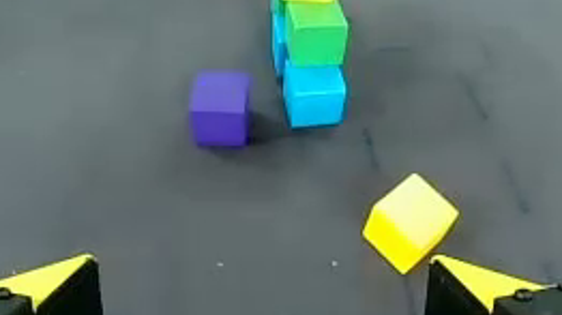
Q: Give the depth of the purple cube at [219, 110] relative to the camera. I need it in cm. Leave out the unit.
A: 23.7
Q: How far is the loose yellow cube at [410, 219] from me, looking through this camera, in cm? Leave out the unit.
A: 19.2
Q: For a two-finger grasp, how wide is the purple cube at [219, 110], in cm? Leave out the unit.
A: 3.1
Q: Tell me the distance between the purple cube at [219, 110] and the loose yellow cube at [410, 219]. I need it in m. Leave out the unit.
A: 0.111
